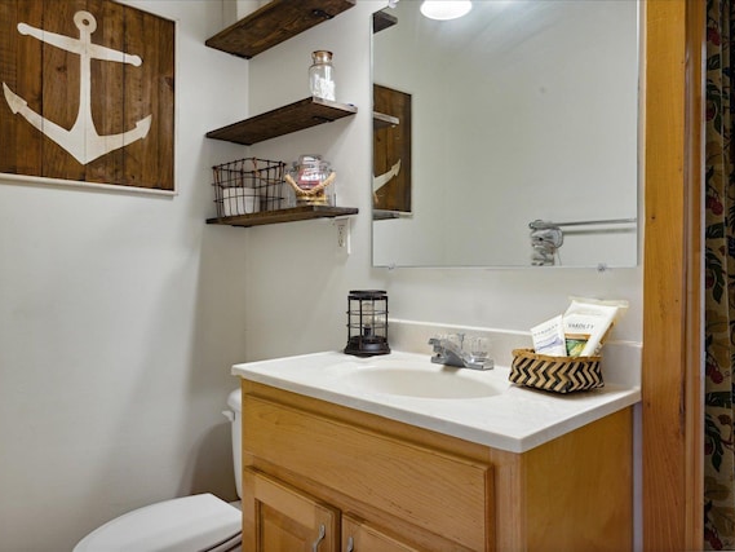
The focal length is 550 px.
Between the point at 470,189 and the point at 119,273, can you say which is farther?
the point at 119,273

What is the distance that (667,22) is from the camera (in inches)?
45.2

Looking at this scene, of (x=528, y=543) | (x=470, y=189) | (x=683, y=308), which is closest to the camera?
(x=528, y=543)

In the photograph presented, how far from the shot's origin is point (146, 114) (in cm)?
193

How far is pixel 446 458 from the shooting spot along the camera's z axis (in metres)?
0.95

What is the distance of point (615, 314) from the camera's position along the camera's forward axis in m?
1.17

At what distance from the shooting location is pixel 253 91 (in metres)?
2.21

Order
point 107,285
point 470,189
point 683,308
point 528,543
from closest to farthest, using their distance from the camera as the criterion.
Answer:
point 528,543
point 683,308
point 470,189
point 107,285

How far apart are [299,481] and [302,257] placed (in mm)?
925

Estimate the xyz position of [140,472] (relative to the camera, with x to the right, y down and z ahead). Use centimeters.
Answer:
(-81, 70, 194)

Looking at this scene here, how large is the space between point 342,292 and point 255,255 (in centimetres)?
53

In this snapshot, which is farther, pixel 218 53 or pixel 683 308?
pixel 218 53

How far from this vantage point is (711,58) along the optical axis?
4.26ft

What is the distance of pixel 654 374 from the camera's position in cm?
115

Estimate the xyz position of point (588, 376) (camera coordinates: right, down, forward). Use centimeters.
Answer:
(45, 20, 113)

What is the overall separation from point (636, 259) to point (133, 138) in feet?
5.30

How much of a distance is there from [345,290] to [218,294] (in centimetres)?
60

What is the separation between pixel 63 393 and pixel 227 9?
154 centimetres

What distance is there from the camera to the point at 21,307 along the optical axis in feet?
5.54

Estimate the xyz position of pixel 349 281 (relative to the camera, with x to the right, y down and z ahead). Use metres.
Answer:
(-0.06, 0.02, 1.83)

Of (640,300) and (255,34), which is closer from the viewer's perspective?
(640,300)

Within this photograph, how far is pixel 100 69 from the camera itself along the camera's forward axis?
1831mm

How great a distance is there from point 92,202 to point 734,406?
195 centimetres
